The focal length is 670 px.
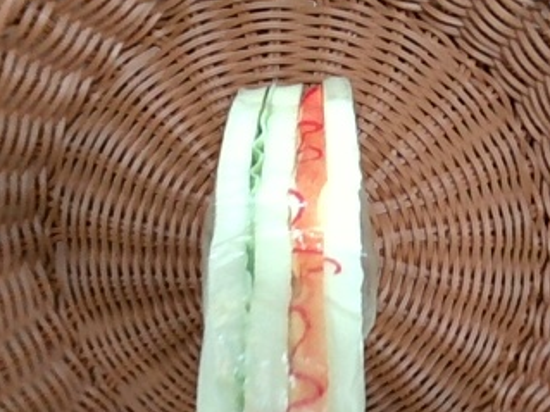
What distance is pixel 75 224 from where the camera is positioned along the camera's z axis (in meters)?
0.298

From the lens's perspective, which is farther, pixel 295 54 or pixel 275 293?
pixel 295 54

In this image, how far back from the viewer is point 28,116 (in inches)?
11.03

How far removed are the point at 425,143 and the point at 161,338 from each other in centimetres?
14.3

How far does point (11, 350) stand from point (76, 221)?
6.2 centimetres

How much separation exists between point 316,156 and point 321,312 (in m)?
0.060

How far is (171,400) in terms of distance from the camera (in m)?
0.299

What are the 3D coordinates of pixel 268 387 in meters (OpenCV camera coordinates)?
(-0.002, 0.051, 0.186)

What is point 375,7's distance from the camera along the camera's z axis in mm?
287

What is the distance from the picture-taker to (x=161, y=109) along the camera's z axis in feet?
0.965

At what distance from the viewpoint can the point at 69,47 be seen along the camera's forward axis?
277 millimetres

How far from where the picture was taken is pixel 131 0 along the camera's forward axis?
0.912 ft

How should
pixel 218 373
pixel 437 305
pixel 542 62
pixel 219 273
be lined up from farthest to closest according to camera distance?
pixel 437 305
pixel 542 62
pixel 219 273
pixel 218 373

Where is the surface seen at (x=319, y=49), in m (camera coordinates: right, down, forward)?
(0.019, -0.065, 0.289)

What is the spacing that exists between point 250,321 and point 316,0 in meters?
0.152

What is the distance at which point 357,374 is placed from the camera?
0.192m

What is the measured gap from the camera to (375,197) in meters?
0.284

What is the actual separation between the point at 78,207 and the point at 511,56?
191mm

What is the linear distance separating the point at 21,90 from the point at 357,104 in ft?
0.443

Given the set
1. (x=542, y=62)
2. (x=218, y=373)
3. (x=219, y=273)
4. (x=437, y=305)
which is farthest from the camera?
(x=437, y=305)

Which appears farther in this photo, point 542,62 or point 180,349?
point 180,349

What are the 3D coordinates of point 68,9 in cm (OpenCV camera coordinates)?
(-7.8, -7.3, 26.6)

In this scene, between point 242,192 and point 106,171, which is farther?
point 106,171
